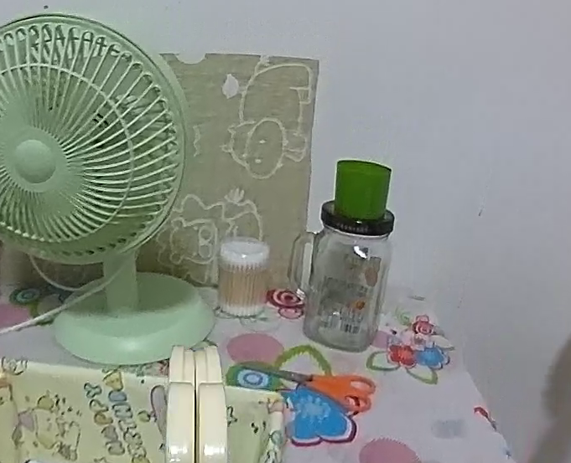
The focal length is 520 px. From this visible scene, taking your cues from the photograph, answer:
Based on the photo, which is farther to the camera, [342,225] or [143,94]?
[342,225]

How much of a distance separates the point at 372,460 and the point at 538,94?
1.653ft

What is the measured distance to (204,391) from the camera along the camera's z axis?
9.2cm

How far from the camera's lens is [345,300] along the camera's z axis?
1.653 feet

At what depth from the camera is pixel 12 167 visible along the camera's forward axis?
0.36 m

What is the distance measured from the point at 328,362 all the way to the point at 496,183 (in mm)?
338

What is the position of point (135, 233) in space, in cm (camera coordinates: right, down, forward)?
(-12.1, -0.1, 41.2)

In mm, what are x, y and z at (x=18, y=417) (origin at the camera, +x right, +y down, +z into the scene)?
(-183, 123, 305)

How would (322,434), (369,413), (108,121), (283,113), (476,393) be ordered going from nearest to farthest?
(108,121), (322,434), (369,413), (476,393), (283,113)

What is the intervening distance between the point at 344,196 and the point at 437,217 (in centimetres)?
21.0

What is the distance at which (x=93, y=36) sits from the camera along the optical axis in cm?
33.8

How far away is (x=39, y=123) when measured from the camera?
34.5 centimetres

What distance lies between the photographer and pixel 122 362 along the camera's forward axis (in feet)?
1.53

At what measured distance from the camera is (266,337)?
534 mm

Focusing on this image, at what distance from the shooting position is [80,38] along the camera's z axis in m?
0.34

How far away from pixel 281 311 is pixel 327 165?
0.18m

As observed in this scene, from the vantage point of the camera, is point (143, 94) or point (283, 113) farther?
point (283, 113)

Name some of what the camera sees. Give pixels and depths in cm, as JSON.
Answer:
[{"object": "cream round compact case", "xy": [192, 435], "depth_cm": 8.5}]
